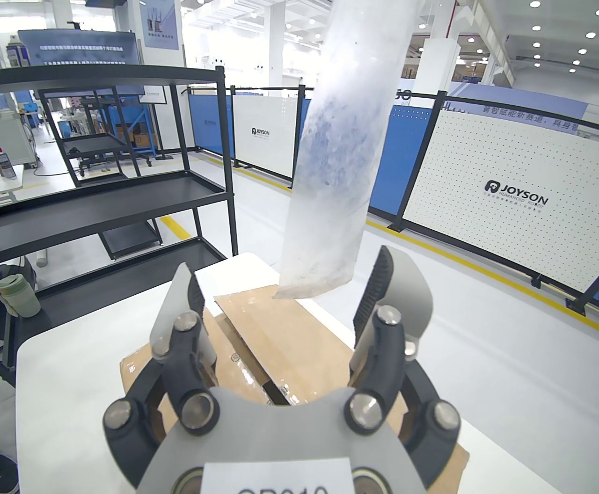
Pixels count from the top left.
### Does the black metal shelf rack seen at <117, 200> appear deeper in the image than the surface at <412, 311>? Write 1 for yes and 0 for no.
1

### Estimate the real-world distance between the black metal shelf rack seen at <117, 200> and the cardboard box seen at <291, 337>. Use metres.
0.698 m

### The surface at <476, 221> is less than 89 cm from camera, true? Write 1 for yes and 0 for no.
0

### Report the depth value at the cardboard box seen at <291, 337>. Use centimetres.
27.9 cm

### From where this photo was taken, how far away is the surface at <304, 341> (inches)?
11.0 in

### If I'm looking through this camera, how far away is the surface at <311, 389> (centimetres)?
22.4 cm

